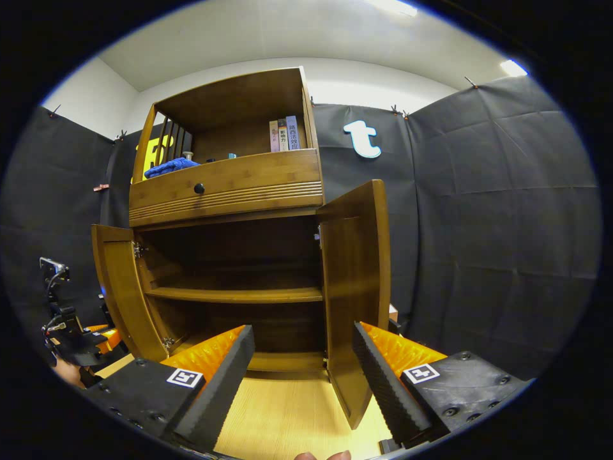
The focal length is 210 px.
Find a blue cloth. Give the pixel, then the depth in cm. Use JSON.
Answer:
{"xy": [170, 167], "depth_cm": 48.6}

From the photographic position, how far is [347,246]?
259mm

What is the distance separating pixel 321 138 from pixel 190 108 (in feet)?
2.283

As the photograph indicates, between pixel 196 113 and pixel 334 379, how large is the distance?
3.781 feet

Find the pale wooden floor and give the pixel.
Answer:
(285, 414)

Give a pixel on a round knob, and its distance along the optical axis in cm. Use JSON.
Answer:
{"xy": [198, 188], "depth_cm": 42.2}

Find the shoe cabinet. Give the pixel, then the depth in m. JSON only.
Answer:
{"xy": [227, 255], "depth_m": 0.837}

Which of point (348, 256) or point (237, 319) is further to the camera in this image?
point (237, 319)

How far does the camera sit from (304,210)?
0.452m

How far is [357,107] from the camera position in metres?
1.050

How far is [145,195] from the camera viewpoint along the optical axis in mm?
433

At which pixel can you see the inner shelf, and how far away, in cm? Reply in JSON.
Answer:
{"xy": [236, 295], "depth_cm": 48.9}

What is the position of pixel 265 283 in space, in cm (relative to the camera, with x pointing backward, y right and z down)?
(-60.2, -12.5, 18.7)

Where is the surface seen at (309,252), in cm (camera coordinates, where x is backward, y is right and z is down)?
(-85.3, 1.2, 10.8)

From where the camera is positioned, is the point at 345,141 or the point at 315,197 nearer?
the point at 315,197

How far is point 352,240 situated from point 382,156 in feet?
3.348

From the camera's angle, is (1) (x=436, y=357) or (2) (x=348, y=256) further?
(2) (x=348, y=256)

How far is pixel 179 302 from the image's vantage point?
0.625 m

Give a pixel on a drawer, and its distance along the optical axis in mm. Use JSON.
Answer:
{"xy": [227, 187], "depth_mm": 442}

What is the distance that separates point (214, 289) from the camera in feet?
1.777

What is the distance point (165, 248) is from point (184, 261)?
5.40 inches

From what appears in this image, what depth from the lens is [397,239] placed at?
3.414 feet

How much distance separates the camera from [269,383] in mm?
485
